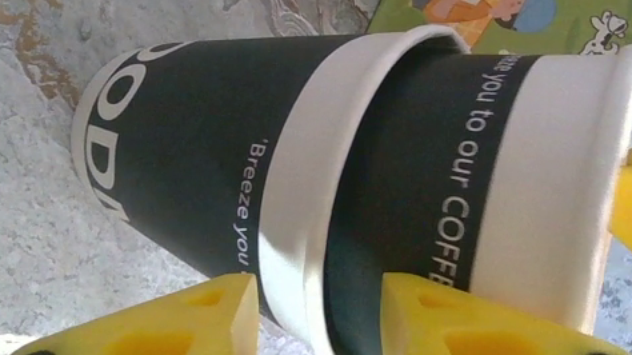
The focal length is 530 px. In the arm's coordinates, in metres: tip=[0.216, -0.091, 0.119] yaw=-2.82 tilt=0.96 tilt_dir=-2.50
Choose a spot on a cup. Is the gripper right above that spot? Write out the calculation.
Cup: pixel (230, 147)
Going straight down, the gripper lands at: (302, 295)
Error right in the image ~ 0.008 m (measured in the arm's xy plane; from this camera angle, the point appears left of the landing spot)
Error up in the image ~ 0.022 m
Image right, in the arm's axes = (cos(yaw), sin(yaw)) = (cos(-2.82), sin(-2.82)) = (-0.949, -0.316)
Image up, in the arm's axes = (-sin(yaw), cos(yaw)) = (0.316, -0.949)
Move = error right * image right + error up * image up = 0.008 * (-0.949, -0.316) + 0.022 * (0.316, -0.949) = (-0.001, -0.023) m
Target = tip + move = (0.216, -0.091) + (-0.001, -0.023) = (0.215, -0.114) m
Distance to move = sqrt((-0.001)**2 + (-0.023)**2) = 0.023 m
Lined up (within 0.02 m)? 0.023 >= 0.02, so no
